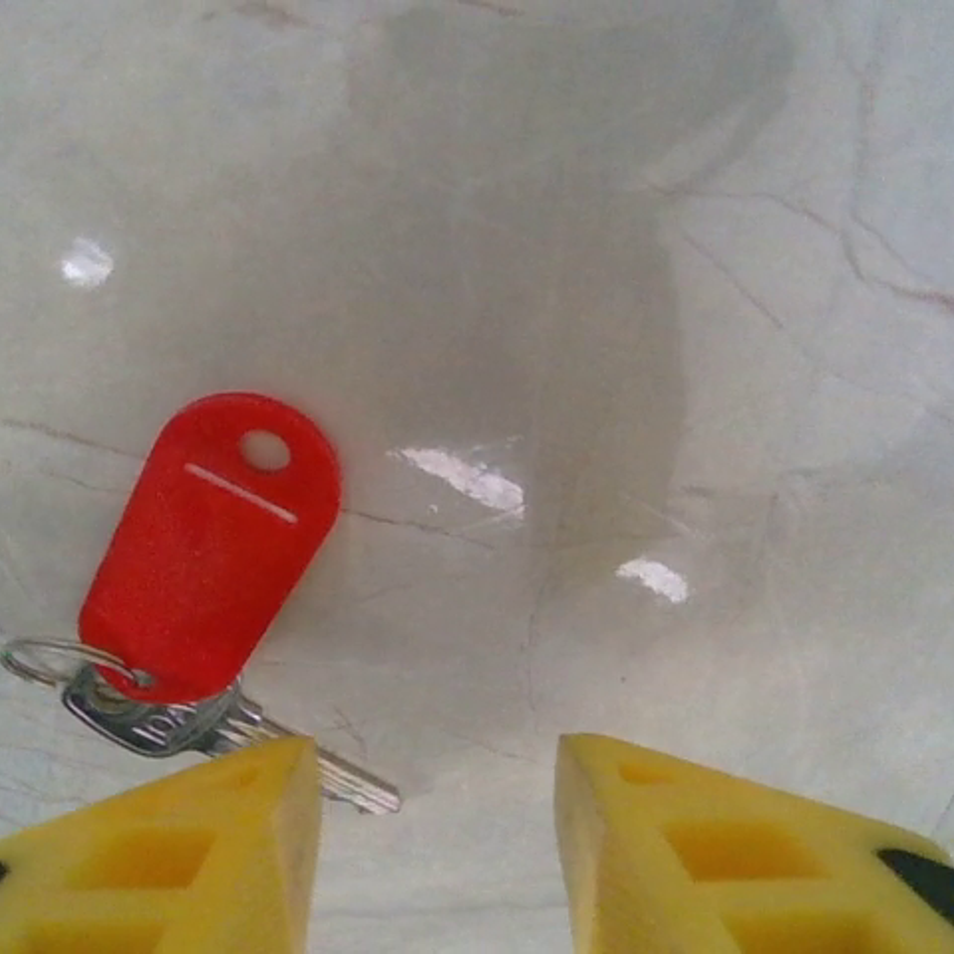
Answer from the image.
[INFO] camera depth of the red plastic tag at <213, 535> (mm): 93
[INFO] wrist frame vert delta from the gripper axis to the red plastic tag at <213, 535> (mm): 26 up
[INFO] the red plastic tag at <213, 535> side relative to gripper (left/right): left
